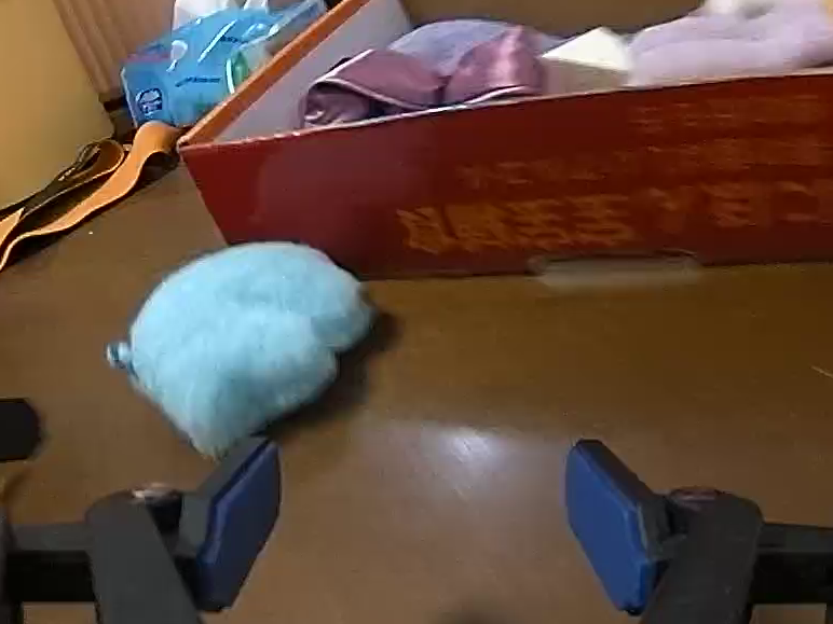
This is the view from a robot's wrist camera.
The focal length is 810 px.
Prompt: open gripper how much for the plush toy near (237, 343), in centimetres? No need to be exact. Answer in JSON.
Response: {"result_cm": 8}

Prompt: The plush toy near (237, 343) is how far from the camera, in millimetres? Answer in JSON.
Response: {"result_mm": 249}

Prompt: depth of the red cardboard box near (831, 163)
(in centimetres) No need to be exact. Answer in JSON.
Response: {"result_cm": 22}

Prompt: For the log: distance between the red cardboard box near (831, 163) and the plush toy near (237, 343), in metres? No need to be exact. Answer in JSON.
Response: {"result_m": 0.19}

